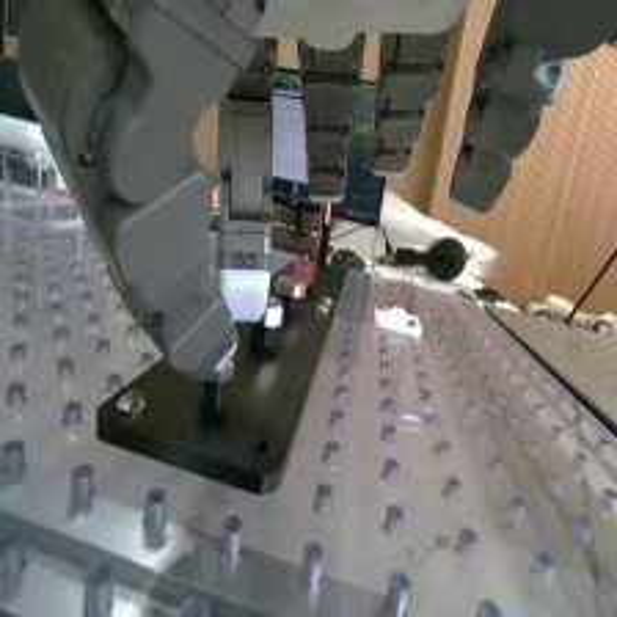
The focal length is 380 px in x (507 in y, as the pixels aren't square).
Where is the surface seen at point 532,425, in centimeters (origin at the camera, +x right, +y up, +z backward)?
(12.6, -5.1, -21.4)

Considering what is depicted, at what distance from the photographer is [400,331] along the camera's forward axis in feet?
1.04

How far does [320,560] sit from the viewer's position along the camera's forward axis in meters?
0.11

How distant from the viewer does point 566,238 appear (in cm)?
257.9

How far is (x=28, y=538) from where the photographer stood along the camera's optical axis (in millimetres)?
98

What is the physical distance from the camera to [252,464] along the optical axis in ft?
0.42

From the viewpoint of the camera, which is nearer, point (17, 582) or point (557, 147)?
point (17, 582)

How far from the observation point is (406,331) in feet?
1.03

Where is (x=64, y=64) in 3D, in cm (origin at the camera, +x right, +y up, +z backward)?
(-3.9, 2.9, -5.9)

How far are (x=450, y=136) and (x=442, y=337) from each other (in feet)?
8.11

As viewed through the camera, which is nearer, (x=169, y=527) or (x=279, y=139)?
(x=169, y=527)

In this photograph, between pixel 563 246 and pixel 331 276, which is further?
pixel 563 246

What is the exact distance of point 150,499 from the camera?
0.372 feet

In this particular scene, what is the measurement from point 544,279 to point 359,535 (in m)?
2.96

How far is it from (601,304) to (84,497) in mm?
3282

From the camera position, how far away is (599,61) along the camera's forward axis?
7.838ft

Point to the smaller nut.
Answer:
(224, 370)

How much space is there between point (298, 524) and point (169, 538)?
0.127 ft
